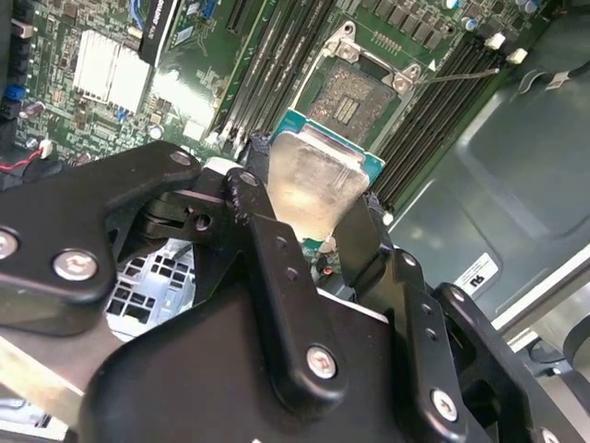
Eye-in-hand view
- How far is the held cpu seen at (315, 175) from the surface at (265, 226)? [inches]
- 2.3in.
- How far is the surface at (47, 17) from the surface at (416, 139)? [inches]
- 10.7in.
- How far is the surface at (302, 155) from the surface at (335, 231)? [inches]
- 1.6in.
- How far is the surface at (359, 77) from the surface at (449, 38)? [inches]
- 2.5in.
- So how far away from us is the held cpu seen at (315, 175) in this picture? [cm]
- 14.3cm.
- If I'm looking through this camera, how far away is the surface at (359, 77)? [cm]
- 25.7cm.
